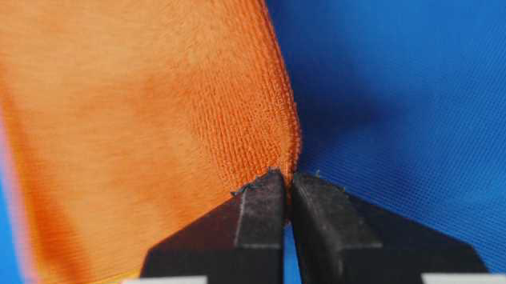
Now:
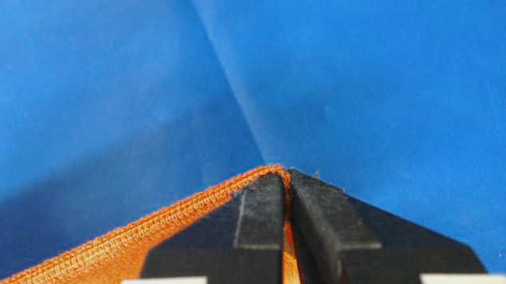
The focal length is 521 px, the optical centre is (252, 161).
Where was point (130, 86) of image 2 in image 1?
out of view
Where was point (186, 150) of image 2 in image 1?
out of view
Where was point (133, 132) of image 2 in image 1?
out of view
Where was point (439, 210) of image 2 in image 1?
out of view
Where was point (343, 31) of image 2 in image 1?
out of view
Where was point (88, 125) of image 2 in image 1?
out of view
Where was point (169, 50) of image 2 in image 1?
out of view
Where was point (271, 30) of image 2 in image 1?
out of view
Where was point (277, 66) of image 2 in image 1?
out of view
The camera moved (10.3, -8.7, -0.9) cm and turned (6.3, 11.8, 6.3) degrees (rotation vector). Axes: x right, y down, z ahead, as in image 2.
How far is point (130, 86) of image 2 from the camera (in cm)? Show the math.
Match in image 1: out of view, so can't triangulate
Depth ≈ 27.3 cm
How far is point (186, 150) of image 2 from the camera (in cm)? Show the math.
Match in image 1: out of view, so can't triangulate
Depth ≈ 26.4 cm
